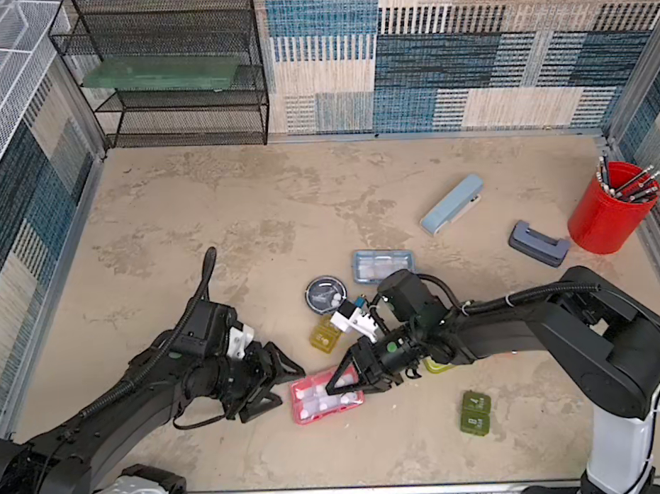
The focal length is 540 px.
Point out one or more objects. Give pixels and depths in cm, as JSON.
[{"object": "small green two-compartment pillbox", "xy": [474, 419], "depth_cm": 81.9}, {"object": "red pen cup", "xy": [619, 202], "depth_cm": 91.7}, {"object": "black wire mesh shelf", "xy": [159, 61], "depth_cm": 108.7}]
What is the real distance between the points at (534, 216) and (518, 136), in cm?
22.2
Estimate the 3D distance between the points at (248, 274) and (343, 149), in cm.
36.8
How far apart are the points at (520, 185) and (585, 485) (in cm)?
61.1
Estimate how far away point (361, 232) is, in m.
1.070
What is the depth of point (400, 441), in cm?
82.9
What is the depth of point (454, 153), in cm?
120.6
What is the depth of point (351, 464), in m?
0.815
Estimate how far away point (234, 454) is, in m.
0.820
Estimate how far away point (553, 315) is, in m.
0.530
